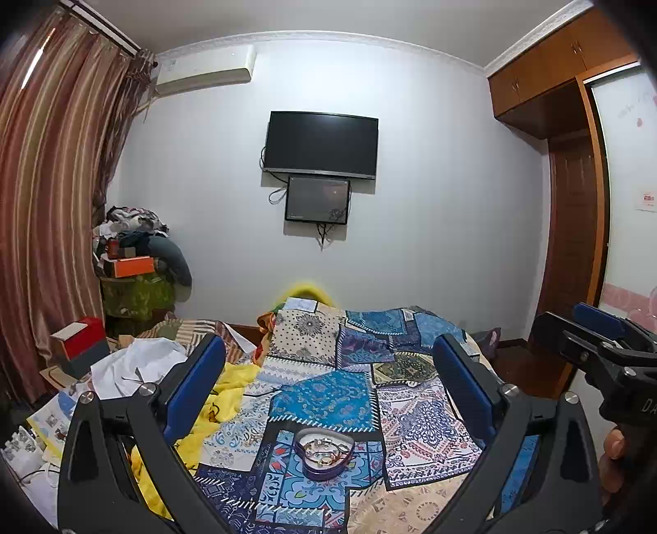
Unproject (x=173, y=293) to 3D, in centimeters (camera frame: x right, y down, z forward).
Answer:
(-117.3, 21.5, 163.4)

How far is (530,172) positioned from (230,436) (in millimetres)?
2657

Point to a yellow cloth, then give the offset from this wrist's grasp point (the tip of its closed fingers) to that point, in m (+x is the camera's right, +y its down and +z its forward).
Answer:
[222, 407], offset (-0.253, 0.303, 0.360)

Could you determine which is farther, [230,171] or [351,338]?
[230,171]

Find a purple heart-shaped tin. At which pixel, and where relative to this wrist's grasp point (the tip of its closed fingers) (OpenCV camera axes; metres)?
(323, 452), offset (-0.009, 0.270, 0.198)

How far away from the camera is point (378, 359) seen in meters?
0.73

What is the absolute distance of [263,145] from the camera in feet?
5.12

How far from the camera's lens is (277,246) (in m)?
1.68

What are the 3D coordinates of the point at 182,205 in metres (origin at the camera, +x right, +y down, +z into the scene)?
(-1.082, -0.439, 1.594)

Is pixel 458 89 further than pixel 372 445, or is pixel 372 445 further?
pixel 458 89

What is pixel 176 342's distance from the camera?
96.5 cm

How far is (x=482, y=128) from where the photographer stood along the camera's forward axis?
1.58m

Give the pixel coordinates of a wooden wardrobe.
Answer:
(575, 197)

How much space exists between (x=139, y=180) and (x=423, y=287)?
7.882ft

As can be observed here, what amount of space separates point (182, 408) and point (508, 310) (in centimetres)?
246.5

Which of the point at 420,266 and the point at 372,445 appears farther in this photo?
the point at 420,266

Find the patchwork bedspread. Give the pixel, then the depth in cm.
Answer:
(329, 394), 51.3 cm

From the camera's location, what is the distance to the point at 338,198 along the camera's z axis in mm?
1563

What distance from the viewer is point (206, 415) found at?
0.49m

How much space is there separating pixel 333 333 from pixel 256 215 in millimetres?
1089

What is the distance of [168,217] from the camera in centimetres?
160.0

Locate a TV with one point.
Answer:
[320, 144]
